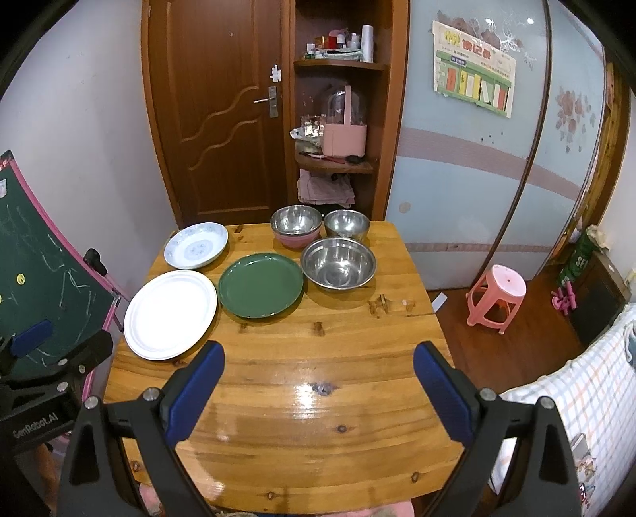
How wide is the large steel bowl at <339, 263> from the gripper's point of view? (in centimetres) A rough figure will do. ~15 cm.
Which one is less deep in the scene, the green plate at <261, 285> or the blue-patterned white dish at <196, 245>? The green plate.
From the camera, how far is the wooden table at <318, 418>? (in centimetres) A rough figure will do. ~31 cm.
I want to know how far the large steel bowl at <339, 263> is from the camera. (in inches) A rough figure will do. ~20 in.
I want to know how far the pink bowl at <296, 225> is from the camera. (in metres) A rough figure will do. ~0.58 m.
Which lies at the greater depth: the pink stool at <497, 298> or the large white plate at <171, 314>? The pink stool.
